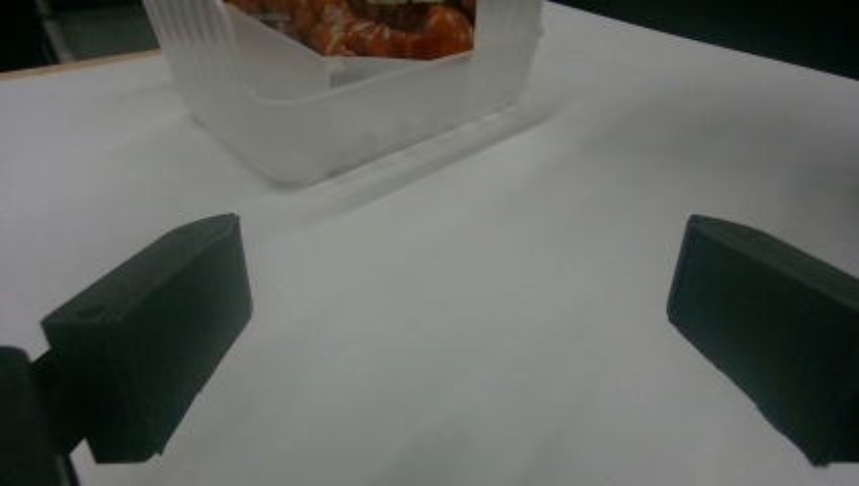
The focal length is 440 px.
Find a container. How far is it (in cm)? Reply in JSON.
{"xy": [310, 114], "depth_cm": 20.9}
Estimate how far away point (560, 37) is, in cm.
51.8
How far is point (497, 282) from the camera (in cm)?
19.1
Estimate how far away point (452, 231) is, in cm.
21.6
